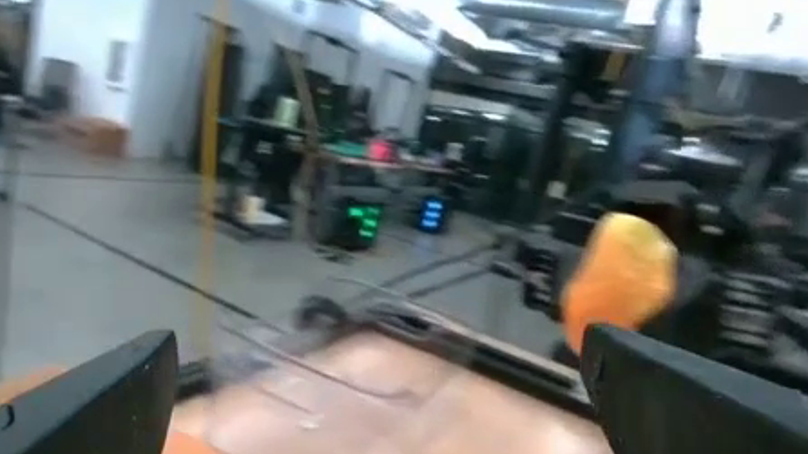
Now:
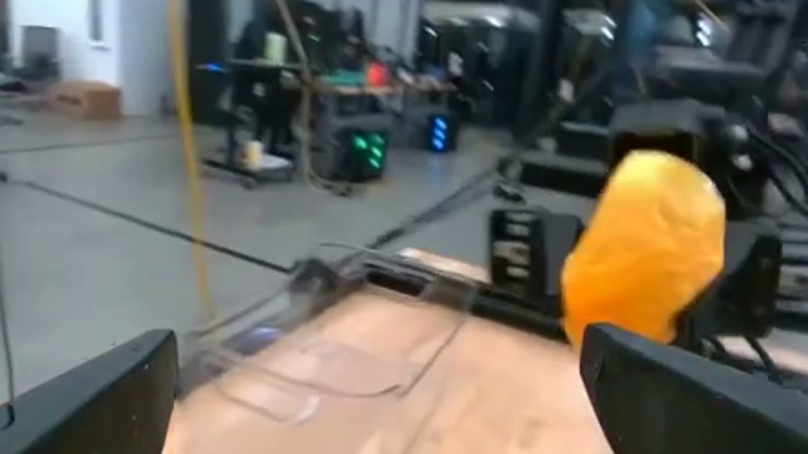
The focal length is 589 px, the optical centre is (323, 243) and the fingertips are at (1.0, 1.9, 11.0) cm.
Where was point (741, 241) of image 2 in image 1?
[695, 283]
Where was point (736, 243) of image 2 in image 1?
[690, 283]
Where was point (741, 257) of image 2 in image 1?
[694, 294]
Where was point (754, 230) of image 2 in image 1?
[707, 277]
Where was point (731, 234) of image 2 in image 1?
[685, 275]
